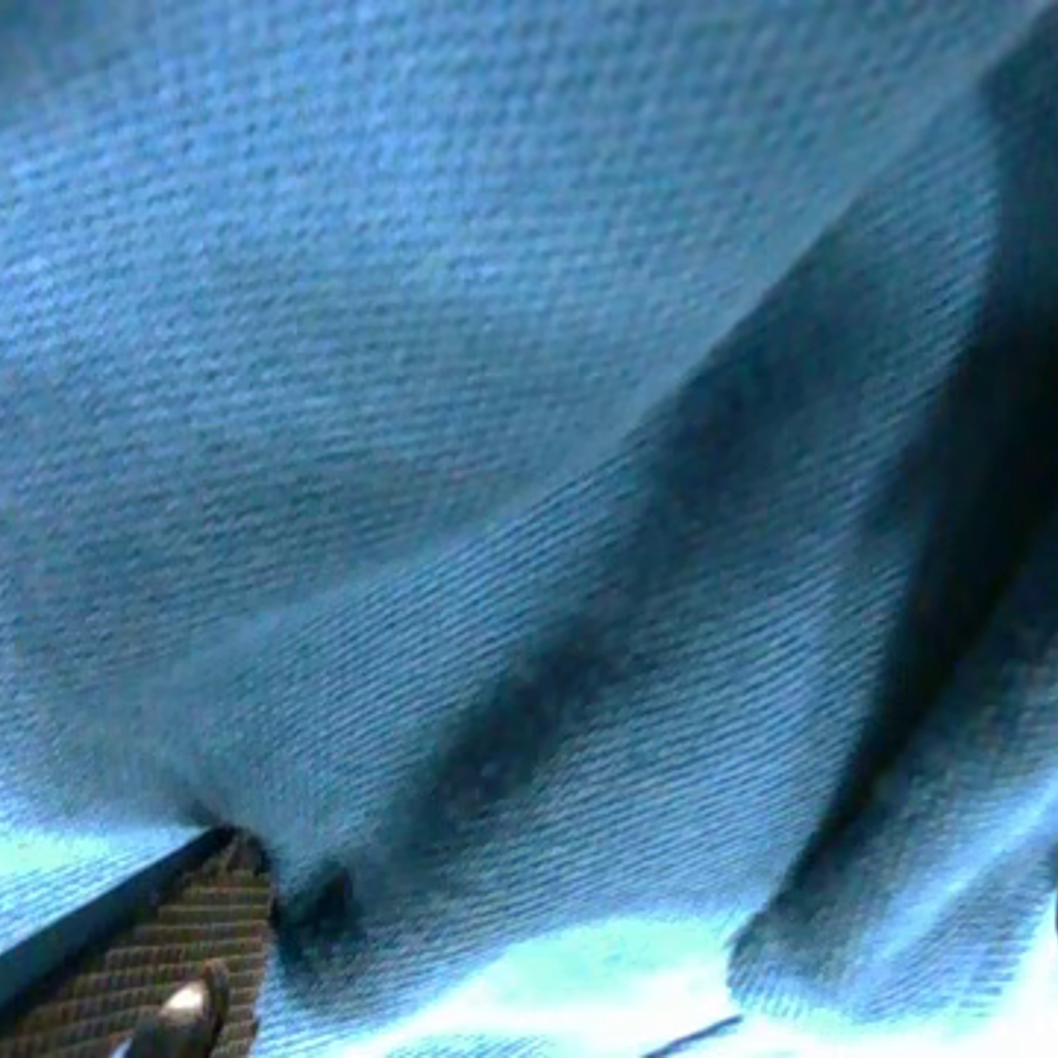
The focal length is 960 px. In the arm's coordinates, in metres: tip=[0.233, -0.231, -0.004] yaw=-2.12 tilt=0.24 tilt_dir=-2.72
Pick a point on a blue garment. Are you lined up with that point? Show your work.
Blue garment: pixel (650, 465)
Spot straight below the gripper: (665, 869)
Gap right in the picture ≈ 0.000 m
Gap up in the picture ≈ 0.044 m
Picture right, in the arm's axes = (cos(yaw), sin(yaw)) = (cos(-2.12), sin(-2.12)) = (-0.522, -0.853)
Picture up, in the arm's axes = (-sin(yaw), cos(yaw)) = (0.853, -0.522)
Move = gap right · picture right + gap up · picture up = 0.000 · (-0.522, -0.853) + 0.044 · (0.853, -0.522) = (0.038, -0.023) m
New position = tip + move = (0.233, -0.231) + (0.038, -0.023) = (0.271, -0.254) m
Distance to move = √(0.038² + (-0.023)²) = 0.044 m
Lined up (within 0.02 m)? 0.044 ≥ 0.02, so no
